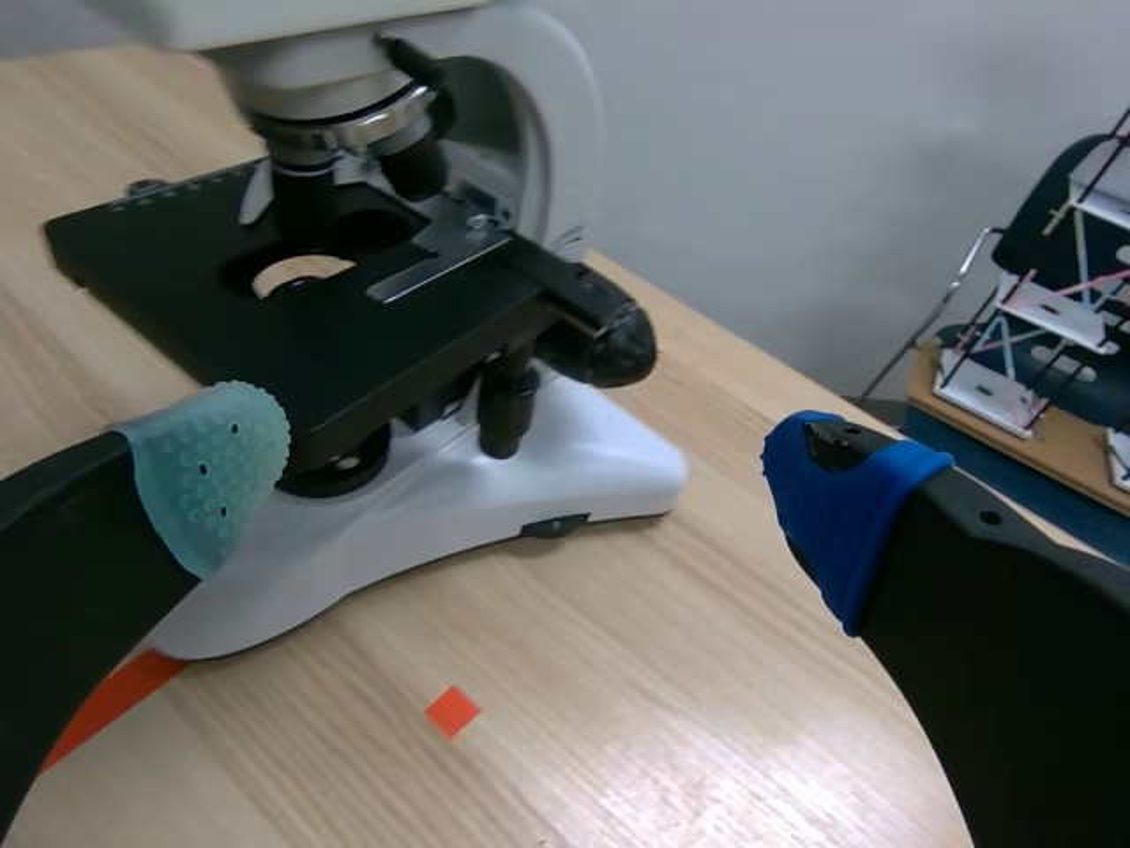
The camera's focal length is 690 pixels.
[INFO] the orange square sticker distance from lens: 34.0 cm
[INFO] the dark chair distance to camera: 110.2 cm
